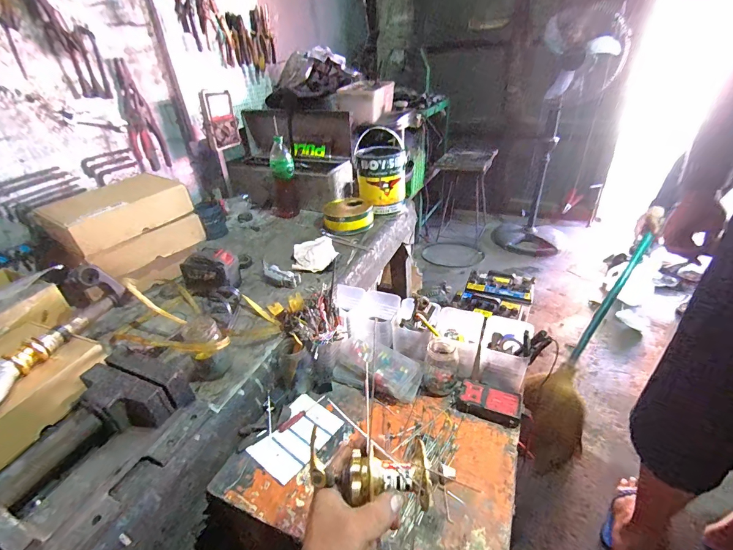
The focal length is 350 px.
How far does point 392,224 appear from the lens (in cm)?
118.9

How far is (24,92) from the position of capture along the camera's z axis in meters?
0.80

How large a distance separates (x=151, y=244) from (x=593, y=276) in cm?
196.3

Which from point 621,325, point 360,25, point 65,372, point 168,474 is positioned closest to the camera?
point 168,474

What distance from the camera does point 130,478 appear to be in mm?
489

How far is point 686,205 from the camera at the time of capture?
64.6 centimetres

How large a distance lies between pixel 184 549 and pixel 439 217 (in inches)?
80.20

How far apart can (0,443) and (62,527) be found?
0.690 feet

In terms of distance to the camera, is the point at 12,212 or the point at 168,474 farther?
the point at 12,212

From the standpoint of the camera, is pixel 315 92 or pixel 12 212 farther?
pixel 315 92

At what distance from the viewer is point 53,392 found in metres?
0.57

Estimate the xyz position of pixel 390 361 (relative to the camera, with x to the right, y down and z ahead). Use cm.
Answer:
(4.9, 17.0, 68.9)

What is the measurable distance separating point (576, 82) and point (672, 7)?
0.57 metres

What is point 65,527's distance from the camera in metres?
0.42

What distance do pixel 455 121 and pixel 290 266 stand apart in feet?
6.04

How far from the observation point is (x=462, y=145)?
231.5cm

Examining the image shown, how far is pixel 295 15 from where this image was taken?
63.77 inches

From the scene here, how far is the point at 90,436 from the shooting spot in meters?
0.50

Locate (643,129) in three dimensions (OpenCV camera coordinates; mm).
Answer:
(1549, -813, 1961)

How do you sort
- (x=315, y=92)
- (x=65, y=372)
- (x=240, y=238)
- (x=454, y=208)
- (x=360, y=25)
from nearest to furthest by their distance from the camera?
(x=65, y=372)
(x=240, y=238)
(x=315, y=92)
(x=360, y=25)
(x=454, y=208)

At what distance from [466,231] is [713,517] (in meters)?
1.66

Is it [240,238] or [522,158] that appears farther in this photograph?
[522,158]

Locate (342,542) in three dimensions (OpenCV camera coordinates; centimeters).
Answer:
(-2.2, 24.6, 32.3)
